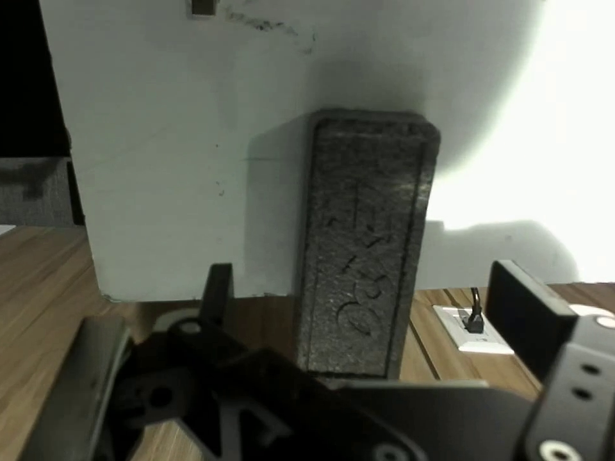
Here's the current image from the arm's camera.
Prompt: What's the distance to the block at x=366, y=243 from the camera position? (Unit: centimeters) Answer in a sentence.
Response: Looking through the camera, the block at x=366, y=243 is about 20.0 cm away.

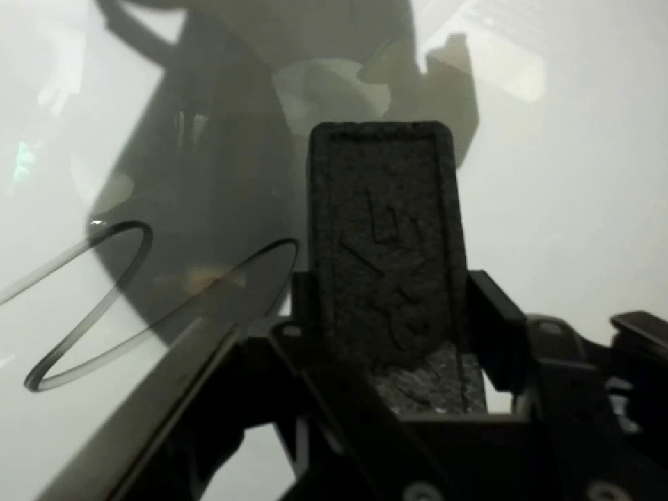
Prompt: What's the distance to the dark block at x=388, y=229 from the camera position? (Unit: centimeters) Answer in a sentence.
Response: Looking through the camera, the dark block at x=388, y=229 is about 16.2 cm away.

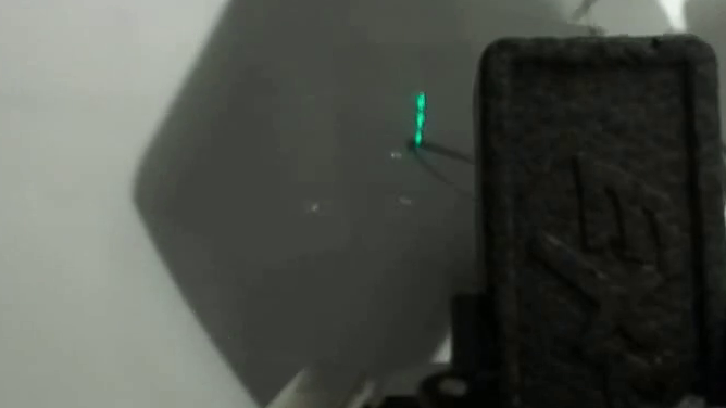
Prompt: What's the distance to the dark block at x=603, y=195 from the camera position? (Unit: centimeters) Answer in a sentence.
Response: Looking through the camera, the dark block at x=603, y=195 is about 15.5 cm away.

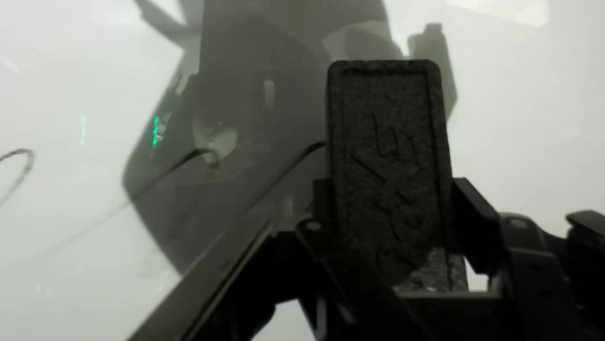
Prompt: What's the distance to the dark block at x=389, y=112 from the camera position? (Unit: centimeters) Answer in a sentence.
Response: Looking through the camera, the dark block at x=389, y=112 is about 16.1 cm away.

